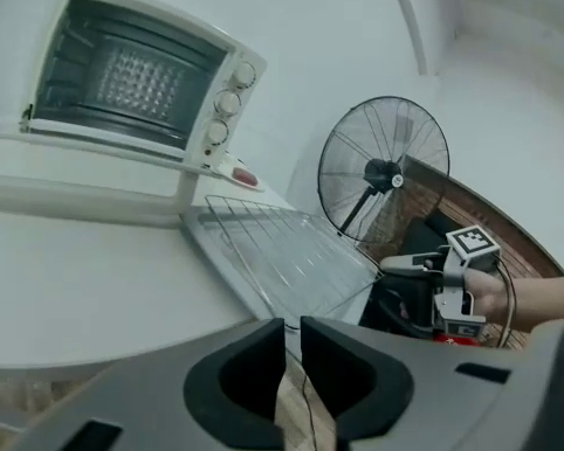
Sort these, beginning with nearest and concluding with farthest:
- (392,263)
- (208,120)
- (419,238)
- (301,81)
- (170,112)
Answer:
1. (392,263)
2. (208,120)
3. (170,112)
4. (301,81)
5. (419,238)

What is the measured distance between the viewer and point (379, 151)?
76.2 centimetres

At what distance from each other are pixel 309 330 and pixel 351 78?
107.3cm

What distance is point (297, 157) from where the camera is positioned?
0.84 metres

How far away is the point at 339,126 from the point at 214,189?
24.60 inches

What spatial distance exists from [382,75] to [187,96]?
1103mm

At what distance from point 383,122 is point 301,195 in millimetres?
578

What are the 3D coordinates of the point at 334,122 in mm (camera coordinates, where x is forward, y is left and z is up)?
(827, -268, 545)

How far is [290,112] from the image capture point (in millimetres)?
669

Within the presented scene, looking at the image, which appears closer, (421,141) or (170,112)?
(170,112)

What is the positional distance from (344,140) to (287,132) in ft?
0.84

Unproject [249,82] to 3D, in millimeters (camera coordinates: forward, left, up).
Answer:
(289, 65, 279)

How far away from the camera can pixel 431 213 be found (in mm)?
1122

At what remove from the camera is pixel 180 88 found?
38.1 cm

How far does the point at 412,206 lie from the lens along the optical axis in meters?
1.29

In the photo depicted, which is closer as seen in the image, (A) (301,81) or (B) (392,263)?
(B) (392,263)

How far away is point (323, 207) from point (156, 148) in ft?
2.39

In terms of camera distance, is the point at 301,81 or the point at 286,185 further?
the point at 286,185

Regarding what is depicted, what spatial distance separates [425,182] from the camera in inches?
47.59

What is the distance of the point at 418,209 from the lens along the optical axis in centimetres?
125.5

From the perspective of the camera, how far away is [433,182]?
45.49 inches

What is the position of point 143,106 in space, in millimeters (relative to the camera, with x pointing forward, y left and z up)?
(364, 383, 327)

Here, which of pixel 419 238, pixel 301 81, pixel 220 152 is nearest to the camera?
pixel 220 152
